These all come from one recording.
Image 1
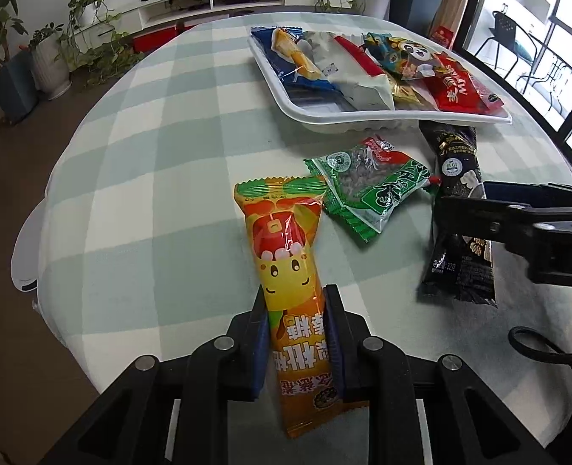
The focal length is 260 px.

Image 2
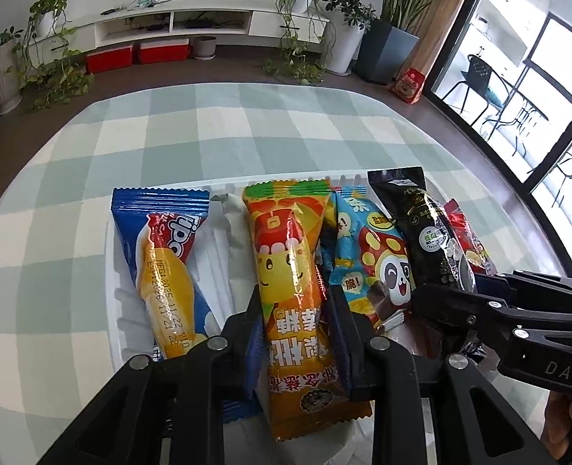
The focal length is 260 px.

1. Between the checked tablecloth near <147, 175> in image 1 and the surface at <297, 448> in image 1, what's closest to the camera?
The surface at <297, 448> in image 1.
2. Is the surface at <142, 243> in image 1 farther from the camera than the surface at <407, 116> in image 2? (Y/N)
N.
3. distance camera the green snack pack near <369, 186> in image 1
0.154 meters.
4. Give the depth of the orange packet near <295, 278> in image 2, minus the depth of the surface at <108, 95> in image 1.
-0.133 meters.
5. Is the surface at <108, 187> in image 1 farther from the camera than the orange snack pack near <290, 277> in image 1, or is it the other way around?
The surface at <108, 187> in image 1.
